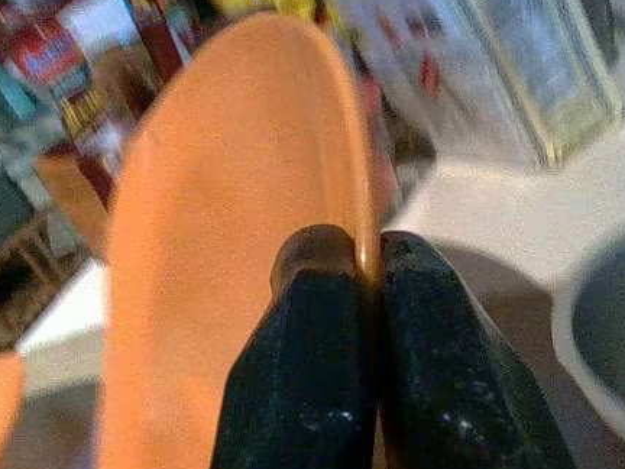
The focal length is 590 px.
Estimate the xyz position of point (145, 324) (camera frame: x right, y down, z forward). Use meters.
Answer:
(-0.068, 0.036, 0.239)

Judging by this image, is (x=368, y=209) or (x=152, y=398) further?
(x=152, y=398)

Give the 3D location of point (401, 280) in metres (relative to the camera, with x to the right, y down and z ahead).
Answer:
(0.011, 0.006, 0.076)

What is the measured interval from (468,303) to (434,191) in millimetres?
331

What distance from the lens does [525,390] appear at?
0.211 ft

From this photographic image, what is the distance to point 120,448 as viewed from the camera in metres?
0.23

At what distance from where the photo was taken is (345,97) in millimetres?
98

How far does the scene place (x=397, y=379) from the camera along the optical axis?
6.5cm

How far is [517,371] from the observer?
2.62 inches

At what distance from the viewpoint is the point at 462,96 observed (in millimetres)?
351

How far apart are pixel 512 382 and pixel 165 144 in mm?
200

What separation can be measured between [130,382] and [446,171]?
0.866 ft

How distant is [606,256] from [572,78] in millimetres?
221

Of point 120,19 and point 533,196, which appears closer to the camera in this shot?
point 533,196

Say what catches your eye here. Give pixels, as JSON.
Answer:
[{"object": "smooth orange plate", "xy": [243, 255]}]

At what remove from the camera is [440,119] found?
1.267ft

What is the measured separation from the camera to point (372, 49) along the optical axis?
38.9cm

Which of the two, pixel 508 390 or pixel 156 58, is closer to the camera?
pixel 508 390
